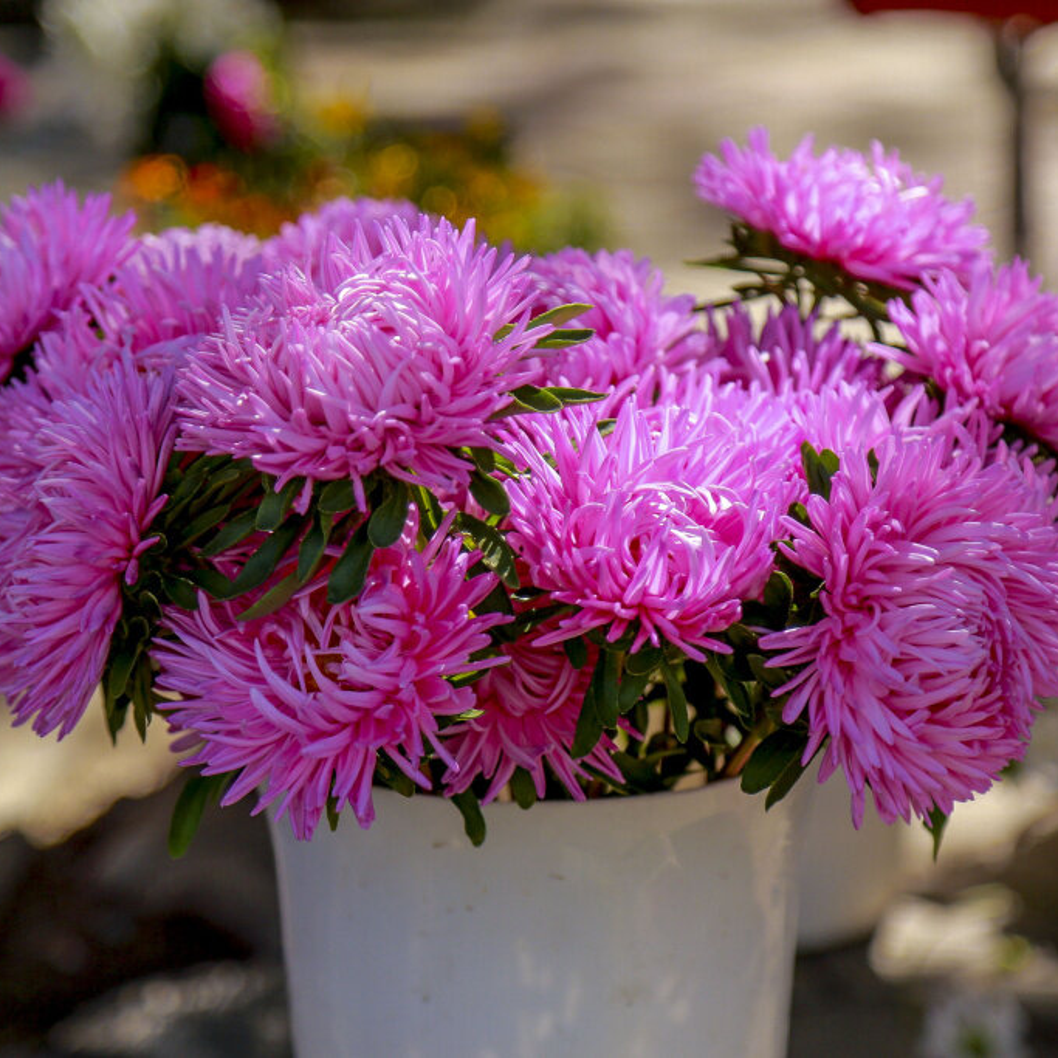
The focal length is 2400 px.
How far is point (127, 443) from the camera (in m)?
0.76
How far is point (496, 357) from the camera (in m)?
0.73
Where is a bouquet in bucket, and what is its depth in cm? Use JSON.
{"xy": [519, 491], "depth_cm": 75.4}
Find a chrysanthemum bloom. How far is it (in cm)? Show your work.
Position in the image: (934, 615)
Endpoints: (862, 818), (982, 454)
Apparent size = sqrt((982 - 862)^2 + (818 - 454)^2) = 383 px
True size ≈ 12.0 cm
Distance = focal length * true size / apparent size = 2400 * 12.0 / 383 = 75.2 cm
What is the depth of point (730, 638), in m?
0.77
